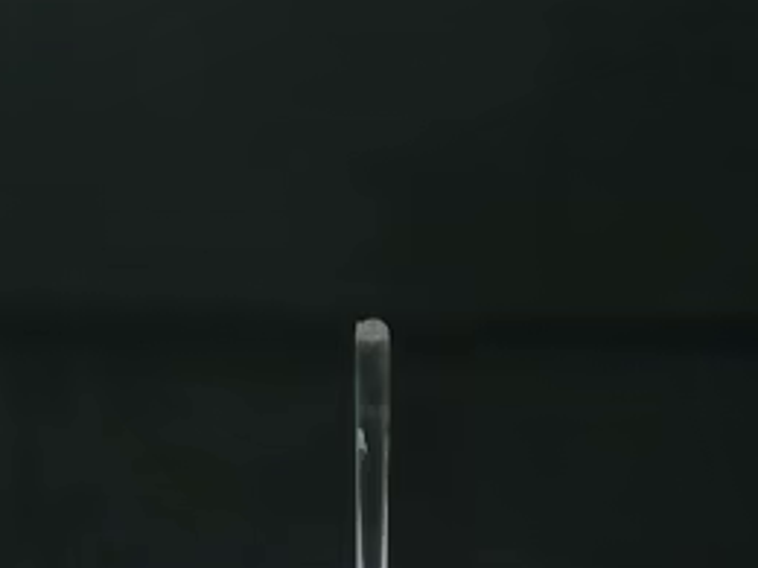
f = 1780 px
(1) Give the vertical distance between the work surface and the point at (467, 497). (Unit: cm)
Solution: 0.0 cm
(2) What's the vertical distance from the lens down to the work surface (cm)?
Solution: 54.0 cm
